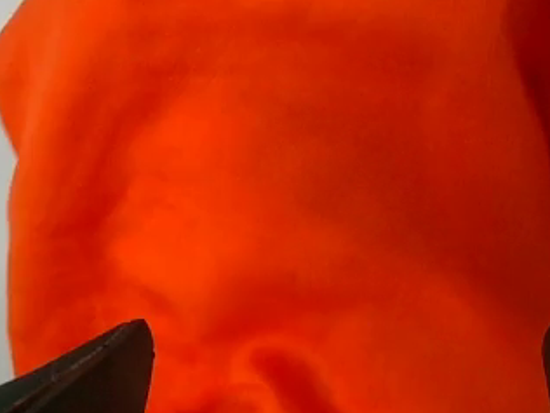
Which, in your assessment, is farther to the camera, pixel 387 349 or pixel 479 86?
pixel 387 349

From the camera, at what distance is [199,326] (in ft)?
0.78

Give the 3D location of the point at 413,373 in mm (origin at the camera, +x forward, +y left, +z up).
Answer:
(200, -42, -50)

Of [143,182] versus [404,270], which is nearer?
[404,270]

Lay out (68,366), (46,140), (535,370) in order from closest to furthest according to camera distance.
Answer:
1. (68,366)
2. (535,370)
3. (46,140)

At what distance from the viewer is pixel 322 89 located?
0.18m

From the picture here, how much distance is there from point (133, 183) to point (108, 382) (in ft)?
0.39

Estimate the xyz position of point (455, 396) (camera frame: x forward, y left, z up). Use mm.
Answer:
(195, -53, -56)

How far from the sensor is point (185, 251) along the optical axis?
9.03 inches

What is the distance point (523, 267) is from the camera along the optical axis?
17.4cm

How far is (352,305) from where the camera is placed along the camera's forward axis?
204mm

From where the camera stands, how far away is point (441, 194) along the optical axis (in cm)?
17.7

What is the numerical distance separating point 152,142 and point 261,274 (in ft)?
0.18

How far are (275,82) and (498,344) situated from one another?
95 mm

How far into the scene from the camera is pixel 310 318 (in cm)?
21.4

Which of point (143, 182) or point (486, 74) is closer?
point (486, 74)

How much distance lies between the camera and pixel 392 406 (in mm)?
206

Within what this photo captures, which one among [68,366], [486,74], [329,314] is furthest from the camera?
[329,314]

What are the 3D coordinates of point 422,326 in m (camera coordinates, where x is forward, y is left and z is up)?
(0.194, -0.043, -0.035)

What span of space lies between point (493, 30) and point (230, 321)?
12.7 centimetres

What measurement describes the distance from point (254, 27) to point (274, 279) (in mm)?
75

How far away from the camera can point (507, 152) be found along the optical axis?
164mm

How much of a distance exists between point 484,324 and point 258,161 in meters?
0.08
